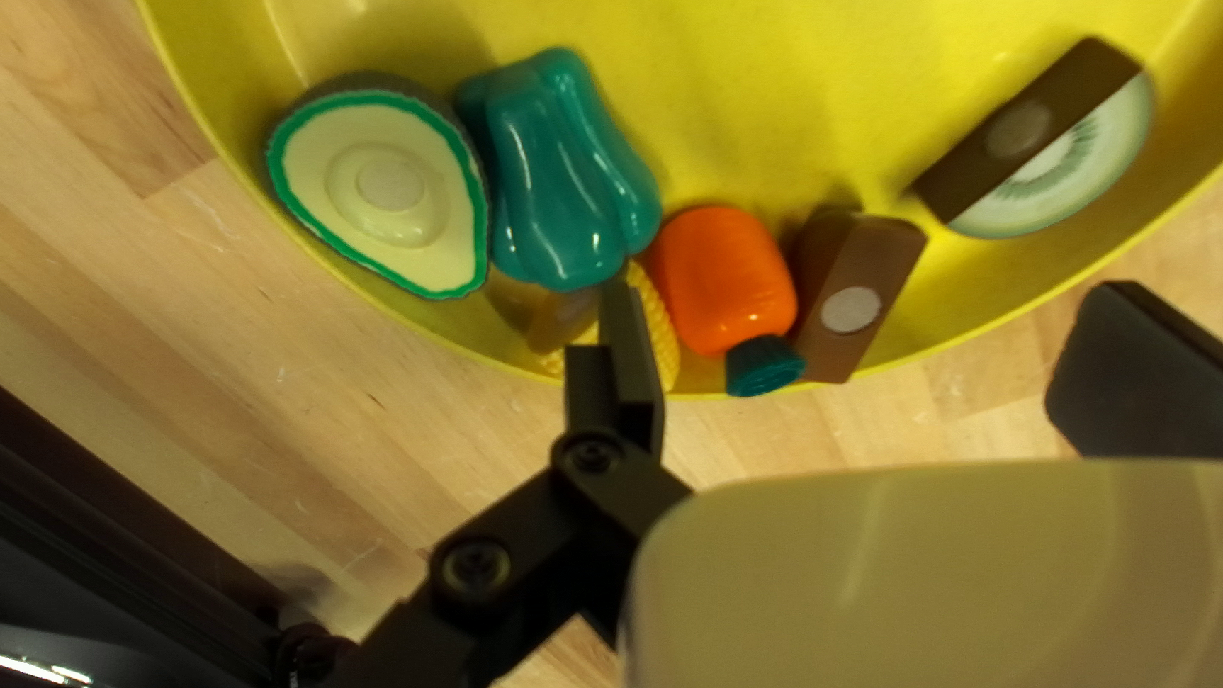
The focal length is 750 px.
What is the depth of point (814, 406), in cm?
26.3
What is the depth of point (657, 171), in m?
0.200
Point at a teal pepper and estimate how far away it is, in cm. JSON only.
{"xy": [571, 178], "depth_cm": 17.9}
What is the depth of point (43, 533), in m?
0.230
